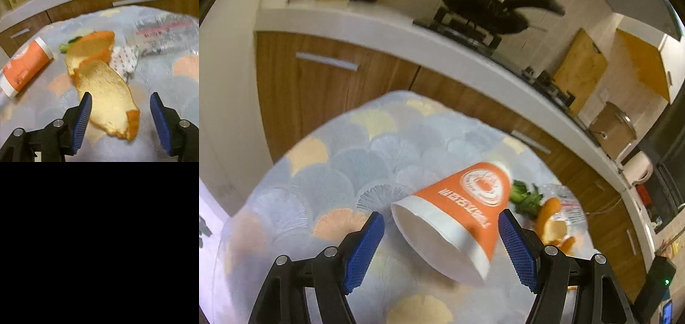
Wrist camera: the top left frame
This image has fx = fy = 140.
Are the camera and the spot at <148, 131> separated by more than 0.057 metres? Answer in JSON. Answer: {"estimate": true}
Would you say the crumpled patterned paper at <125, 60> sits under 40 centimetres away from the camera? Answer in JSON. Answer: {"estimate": true}
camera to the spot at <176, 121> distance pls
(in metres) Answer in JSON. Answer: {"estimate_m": 0.080}
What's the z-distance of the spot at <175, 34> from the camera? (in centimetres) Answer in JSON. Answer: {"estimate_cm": 17.7}
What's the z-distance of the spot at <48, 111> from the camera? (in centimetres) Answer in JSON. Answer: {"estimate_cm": 19.9}
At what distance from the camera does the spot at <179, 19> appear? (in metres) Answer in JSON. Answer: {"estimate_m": 0.198}
